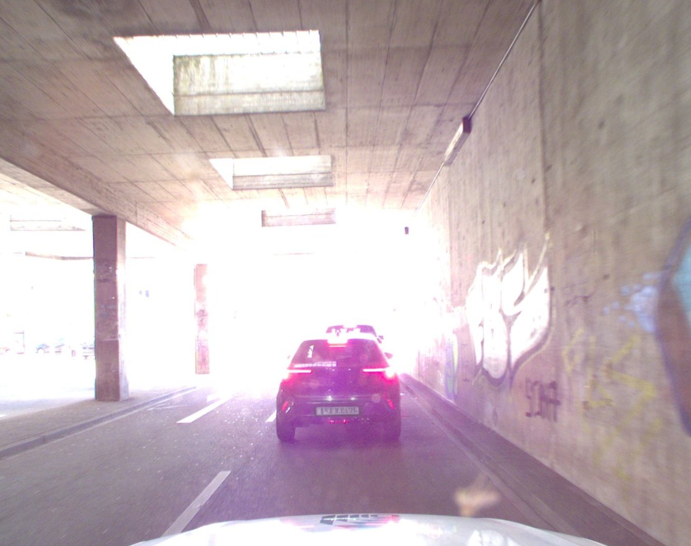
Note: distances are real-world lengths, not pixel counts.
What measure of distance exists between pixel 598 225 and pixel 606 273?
0.41 metres

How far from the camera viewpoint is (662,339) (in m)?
3.12

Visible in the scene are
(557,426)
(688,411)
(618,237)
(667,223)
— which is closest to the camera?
(688,411)

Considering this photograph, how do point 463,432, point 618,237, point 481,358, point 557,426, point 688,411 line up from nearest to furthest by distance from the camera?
point 688,411, point 618,237, point 557,426, point 463,432, point 481,358

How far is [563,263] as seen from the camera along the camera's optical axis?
4.62 m

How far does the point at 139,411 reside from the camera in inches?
380

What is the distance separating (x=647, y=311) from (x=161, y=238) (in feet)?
41.4

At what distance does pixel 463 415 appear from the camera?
7.91m

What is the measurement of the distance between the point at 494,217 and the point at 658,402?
4.05 metres

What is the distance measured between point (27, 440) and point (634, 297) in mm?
7588

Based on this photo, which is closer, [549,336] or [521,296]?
[549,336]

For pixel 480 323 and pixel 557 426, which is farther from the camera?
pixel 480 323

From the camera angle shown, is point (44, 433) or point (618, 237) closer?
point (618, 237)

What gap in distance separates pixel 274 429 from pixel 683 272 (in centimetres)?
592

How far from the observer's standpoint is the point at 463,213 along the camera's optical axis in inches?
337

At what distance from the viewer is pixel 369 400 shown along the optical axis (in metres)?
6.35

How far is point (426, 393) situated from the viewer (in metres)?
10.9

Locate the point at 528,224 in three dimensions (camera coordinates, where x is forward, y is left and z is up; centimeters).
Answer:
(548, -206, 50)

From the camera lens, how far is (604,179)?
3906mm

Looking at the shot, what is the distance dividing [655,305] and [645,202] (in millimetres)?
713

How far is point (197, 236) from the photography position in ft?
52.3

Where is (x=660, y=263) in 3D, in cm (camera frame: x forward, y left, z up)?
(318, -208, 5)

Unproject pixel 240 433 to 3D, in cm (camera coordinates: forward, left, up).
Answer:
(732, 162, -248)
